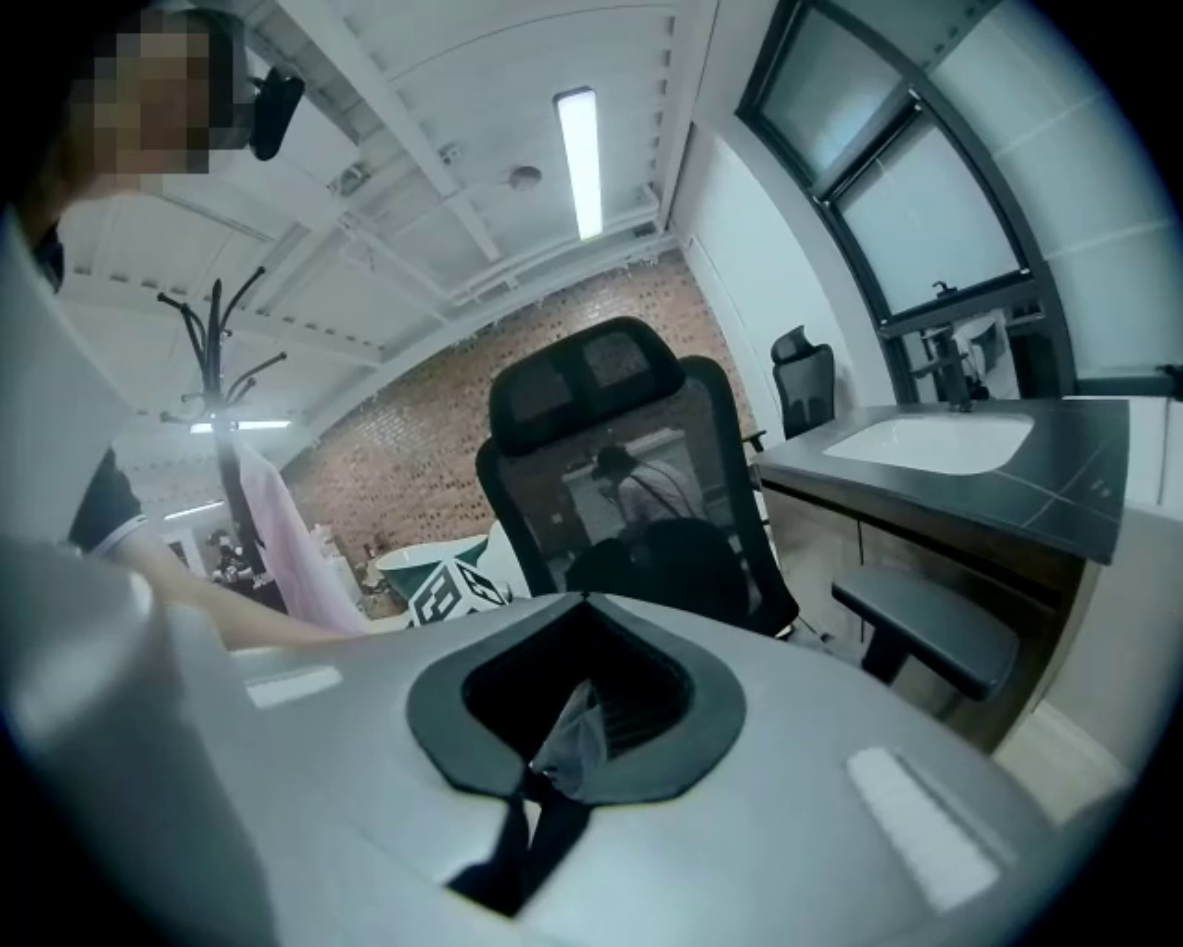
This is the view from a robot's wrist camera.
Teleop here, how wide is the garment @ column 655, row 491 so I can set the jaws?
13.9 cm

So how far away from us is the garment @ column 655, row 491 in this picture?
48.7 cm

